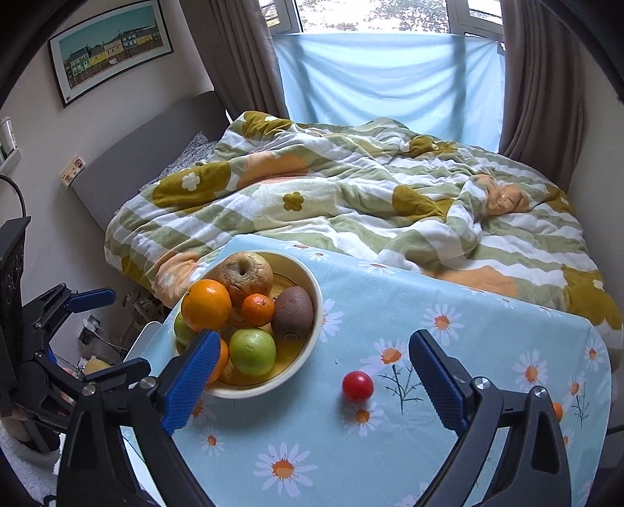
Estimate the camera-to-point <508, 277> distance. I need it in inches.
16.2 inches.
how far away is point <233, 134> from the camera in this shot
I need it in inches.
37.1 inches.
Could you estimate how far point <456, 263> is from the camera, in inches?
19.5 inches.
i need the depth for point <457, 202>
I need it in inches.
22.1 inches.
